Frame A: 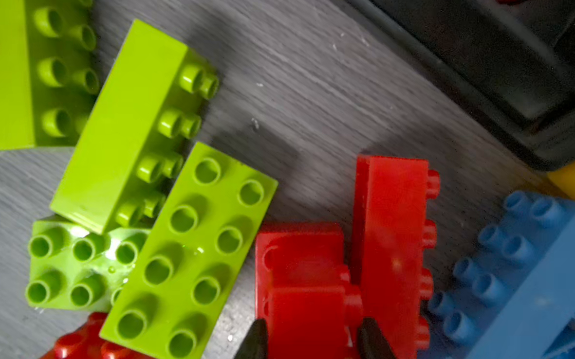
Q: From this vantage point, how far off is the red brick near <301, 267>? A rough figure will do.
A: 10 centimetres
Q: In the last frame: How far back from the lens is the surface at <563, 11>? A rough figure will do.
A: 12 centimetres
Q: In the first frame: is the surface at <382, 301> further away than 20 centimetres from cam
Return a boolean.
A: false
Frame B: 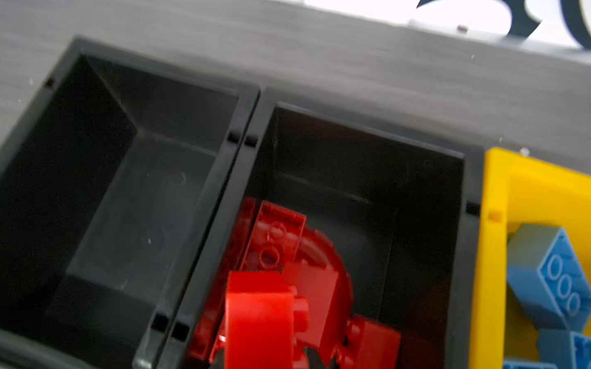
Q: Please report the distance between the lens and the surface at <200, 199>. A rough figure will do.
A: 13 centimetres
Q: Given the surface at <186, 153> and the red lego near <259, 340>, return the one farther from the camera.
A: the surface at <186, 153>
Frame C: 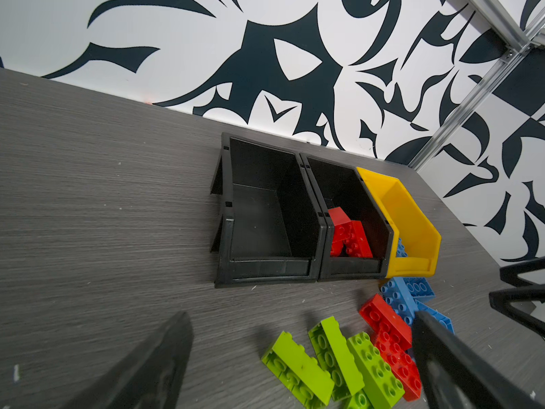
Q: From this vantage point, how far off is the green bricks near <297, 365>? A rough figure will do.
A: 22 centimetres
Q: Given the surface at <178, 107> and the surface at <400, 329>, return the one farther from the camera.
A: the surface at <178, 107>
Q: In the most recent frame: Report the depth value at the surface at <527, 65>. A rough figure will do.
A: 54 centimetres
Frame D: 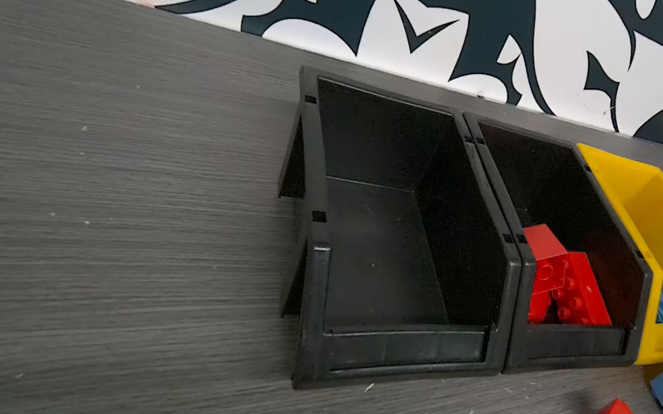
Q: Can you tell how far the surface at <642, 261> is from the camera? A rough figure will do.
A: 28 centimetres
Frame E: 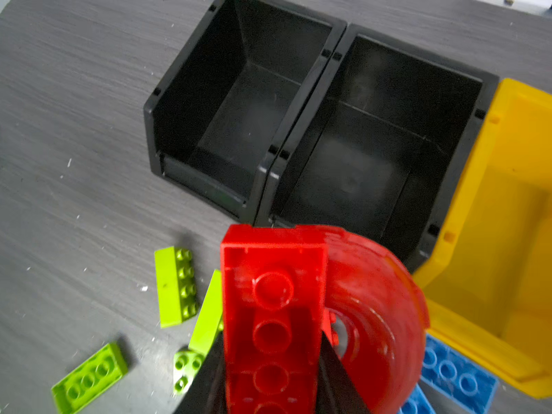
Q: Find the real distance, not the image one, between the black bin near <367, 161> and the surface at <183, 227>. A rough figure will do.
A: 21 centimetres
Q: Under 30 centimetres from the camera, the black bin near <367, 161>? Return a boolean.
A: true
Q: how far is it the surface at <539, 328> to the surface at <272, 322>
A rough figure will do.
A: 24 centimetres
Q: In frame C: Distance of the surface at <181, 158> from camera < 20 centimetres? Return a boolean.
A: false
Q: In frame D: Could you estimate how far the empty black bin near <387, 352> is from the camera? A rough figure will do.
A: 24 centimetres
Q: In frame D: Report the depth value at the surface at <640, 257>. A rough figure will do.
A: 28 centimetres
